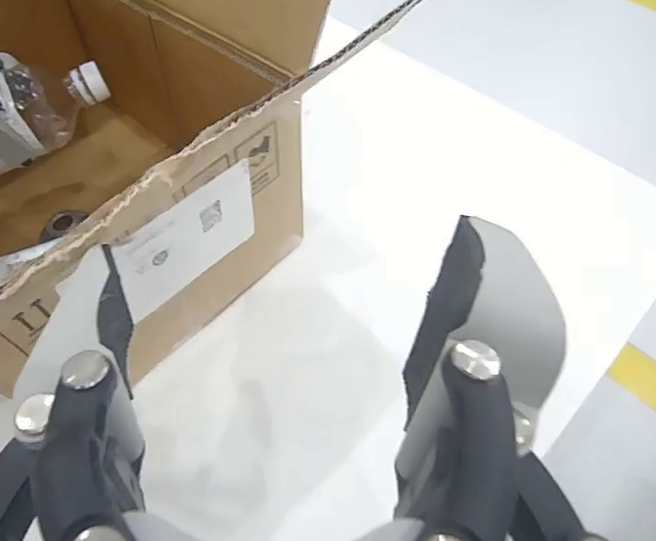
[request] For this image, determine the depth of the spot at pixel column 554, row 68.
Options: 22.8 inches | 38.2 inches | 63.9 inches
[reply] 63.9 inches
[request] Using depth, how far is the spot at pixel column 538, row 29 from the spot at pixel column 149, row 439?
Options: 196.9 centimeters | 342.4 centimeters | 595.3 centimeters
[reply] 196.9 centimeters
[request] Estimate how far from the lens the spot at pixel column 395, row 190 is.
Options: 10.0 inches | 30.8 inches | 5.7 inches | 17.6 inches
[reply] 17.6 inches
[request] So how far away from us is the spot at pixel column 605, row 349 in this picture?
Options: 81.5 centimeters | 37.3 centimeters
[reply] 37.3 centimeters
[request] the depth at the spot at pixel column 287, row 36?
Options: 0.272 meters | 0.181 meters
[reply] 0.272 meters
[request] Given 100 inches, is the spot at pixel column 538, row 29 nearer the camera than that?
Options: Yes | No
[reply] Yes
